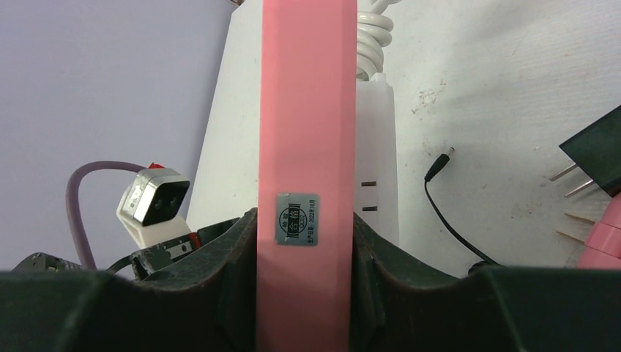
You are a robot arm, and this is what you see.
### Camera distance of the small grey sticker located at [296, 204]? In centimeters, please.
From where the picture was taken, the small grey sticker located at [296, 204] is about 9.7cm away.

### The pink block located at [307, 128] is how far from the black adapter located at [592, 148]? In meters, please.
distance from the black adapter located at [592, 148] to the pink block located at [307, 128] is roughly 0.171m

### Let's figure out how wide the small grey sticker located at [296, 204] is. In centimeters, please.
To fit around the small grey sticker located at [296, 204], the fingers should spread 1.3cm.

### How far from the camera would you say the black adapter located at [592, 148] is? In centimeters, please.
The black adapter located at [592, 148] sits 17.0cm from the camera.

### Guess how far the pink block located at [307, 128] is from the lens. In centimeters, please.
Along the camera's viewing axis, the pink block located at [307, 128] is 9.6cm out.

